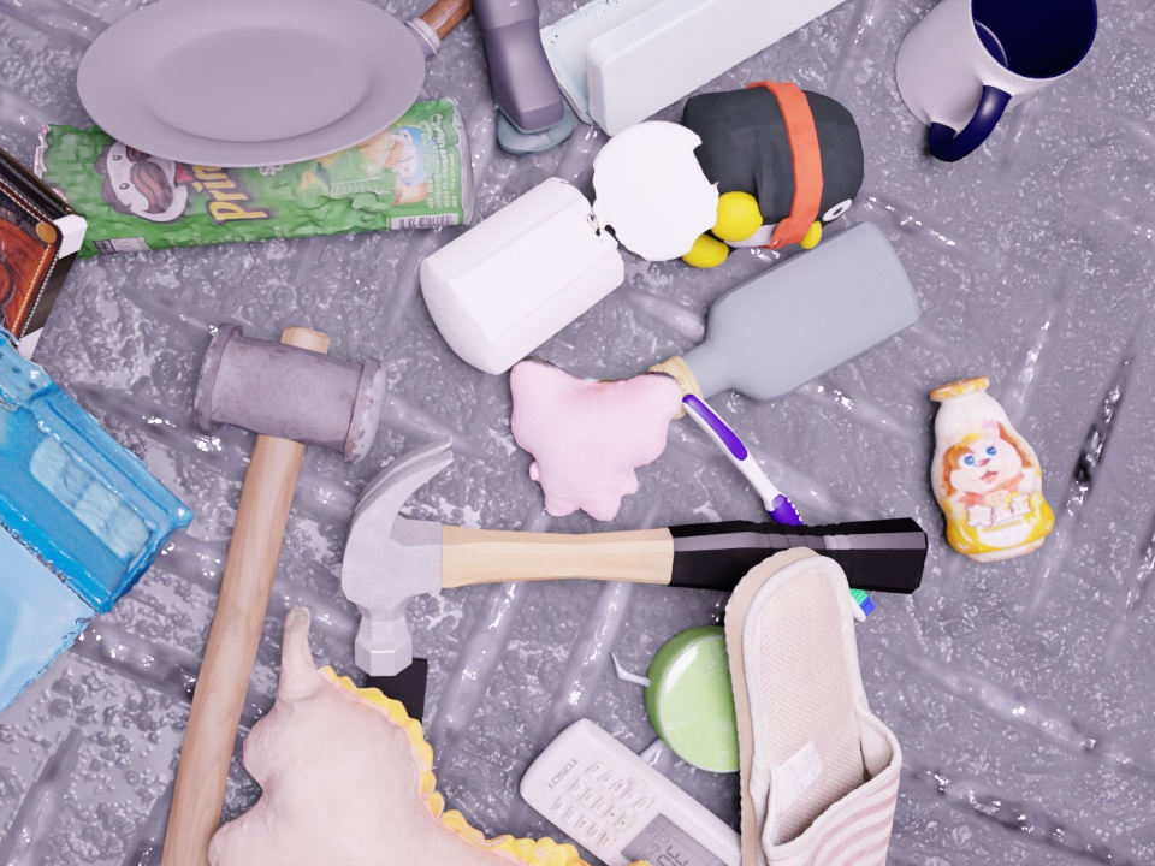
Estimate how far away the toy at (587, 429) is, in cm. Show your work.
Edges: (510, 394), (686, 394)
Real size ≈ 10.1 cm
Size in the image = 686 - 510 = 176 px
Focal length ≈ 1100 px
Depth = focal length × real size / size in the image = 1100 × 10.1 / 176 = 63.1 cm
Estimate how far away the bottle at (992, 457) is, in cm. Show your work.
Edges: (959, 380), (1009, 559)
Real size ≈ 11.3 cm
Size in the image = √((1009 - 959)² + (559 - 380)²) = 186 px
Depth = focal length × real size / size in the image = 1100 × 11.3 / 186 = 66.8 cm
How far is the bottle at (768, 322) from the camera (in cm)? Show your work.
Edges: (652, 372), (889, 242)
Real size ≈ 16.3 cm
Size in the image = √((889 - 652)² + (372 - 242)²) = 270 px
Depth = focal length × real size / size in the image = 1100 × 16.3 / 270 = 66.4 cm
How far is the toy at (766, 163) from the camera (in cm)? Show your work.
Edges: (695, 155), (863, 155)
Real size ≈ 9.8 cm
Size in the image = 863 - 695 = 168 px
Depth = focal length × real size / size in the image = 1100 × 9.8 / 168 = 64.2 cm
